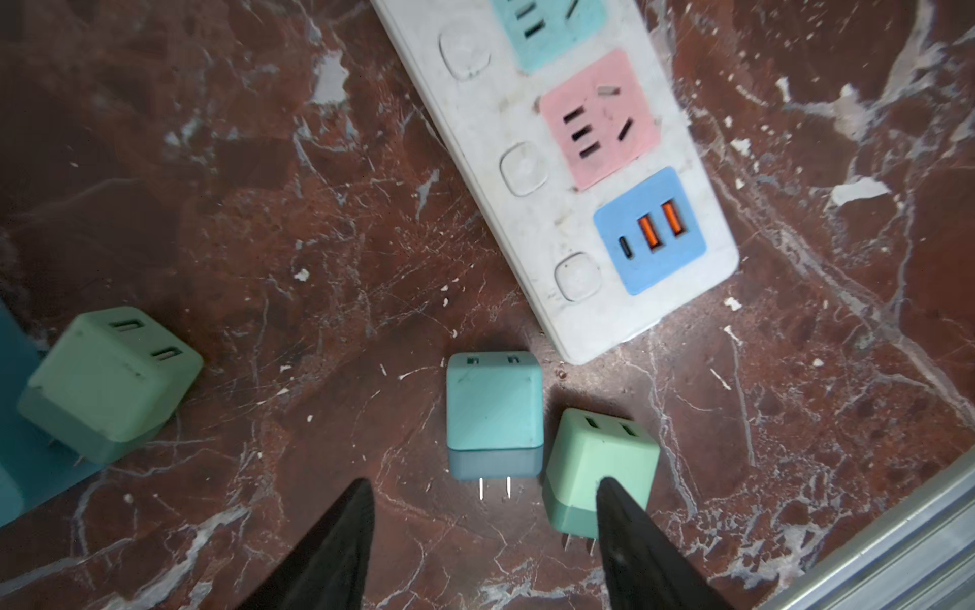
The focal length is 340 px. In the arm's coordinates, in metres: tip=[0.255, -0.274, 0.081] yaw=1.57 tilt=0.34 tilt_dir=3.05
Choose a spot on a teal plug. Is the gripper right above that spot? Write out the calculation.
Teal plug: pixel (495, 426)
Going straight down, the gripper lands at: (478, 419)
Error right in the image ≈ 0.007 m
Error up in the image ≈ -0.003 m
Image right, in the arm's axes = (cos(yaw), sin(yaw)) = (cos(1.57), sin(1.57)) = (0.001, 1.000)
Image up, in the arm's axes = (-sin(yaw), cos(yaw)) = (-1.000, 0.001)
Move = error right × image right + error up × image up = 0.007 × (0.001, 1.000) + (-0.003) × (-1.000, 0.001) = (0.003, 0.007) m
New position = tip + move = (0.255, -0.274) + (0.003, 0.007) = (0.258, -0.267) m
Distance to move = √(0.003² + 0.007²) = 0.008 m
Lined up (within 0.02 m)? 0.008 < 0.02, so yes
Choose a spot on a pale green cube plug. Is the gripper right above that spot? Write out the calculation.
Pale green cube plug: pixel (604, 446)
Going straight down, the gripper lands at: (478, 419)
Error right in the image ≈ 0.054 m
Error up in the image ≈ -0.013 m
Image right, in the arm's axes = (cos(yaw), sin(yaw)) = (cos(1.57), sin(1.57)) = (0.001, 1.000)
Image up, in the arm's axes = (-sin(yaw), cos(yaw)) = (-1.000, 0.001)
Move = error right × image right + error up × image up = 0.054 × (0.001, 1.000) + (-0.013) × (-1.000, 0.001) = (0.013, 0.054) m
New position = tip + move = (0.255, -0.274) + (0.013, 0.054) = (0.268, -0.220) m
Distance to move = √(0.013² + 0.054²) = 0.056 m
Lined up (within 0.02 m)? 0.056 ≥ 0.02, so no
